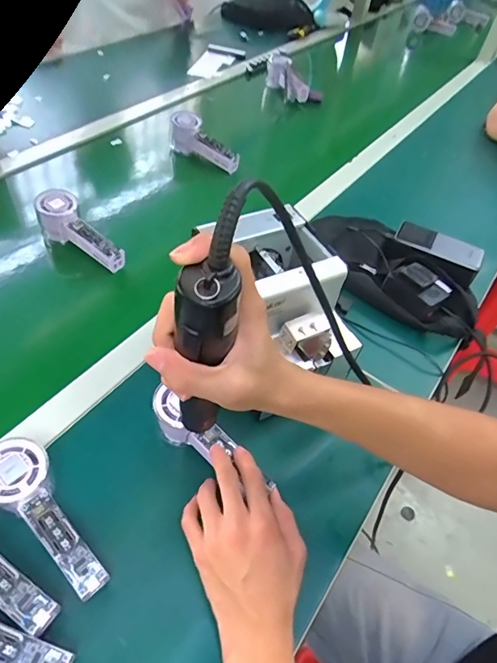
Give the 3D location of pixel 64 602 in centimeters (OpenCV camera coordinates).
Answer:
(-15.4, 22.6, 37.8)

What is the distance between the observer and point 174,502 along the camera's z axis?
0.44 m

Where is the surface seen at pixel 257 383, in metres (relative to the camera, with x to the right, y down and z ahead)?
(0.006, 0.035, 0.301)

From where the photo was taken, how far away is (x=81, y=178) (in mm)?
1285

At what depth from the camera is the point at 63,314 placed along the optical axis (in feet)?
2.46

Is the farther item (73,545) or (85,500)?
(85,500)

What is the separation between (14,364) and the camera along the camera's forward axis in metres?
0.74

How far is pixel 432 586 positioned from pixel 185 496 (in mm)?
1025

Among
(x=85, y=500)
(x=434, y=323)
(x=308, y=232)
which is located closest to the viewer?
(x=85, y=500)

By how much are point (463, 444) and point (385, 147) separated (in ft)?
2.85

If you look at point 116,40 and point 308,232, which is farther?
point 116,40

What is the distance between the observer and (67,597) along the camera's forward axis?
0.38m

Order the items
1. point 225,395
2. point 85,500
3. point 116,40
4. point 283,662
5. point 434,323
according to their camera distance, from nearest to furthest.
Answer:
1. point 225,395
2. point 283,662
3. point 85,500
4. point 434,323
5. point 116,40

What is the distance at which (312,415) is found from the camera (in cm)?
34.3

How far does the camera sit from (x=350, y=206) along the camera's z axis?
4.351 feet

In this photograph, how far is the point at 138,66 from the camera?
1437 mm

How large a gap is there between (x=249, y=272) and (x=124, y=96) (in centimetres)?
146.9

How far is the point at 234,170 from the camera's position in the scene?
85.6 centimetres

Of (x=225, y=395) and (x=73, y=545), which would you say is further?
(x=73, y=545)

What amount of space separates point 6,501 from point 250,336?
0.855 ft

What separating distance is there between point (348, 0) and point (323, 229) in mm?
1467

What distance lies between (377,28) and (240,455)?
232.1cm

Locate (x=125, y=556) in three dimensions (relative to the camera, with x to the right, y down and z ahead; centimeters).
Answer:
(-11.1, 20.4, 40.8)
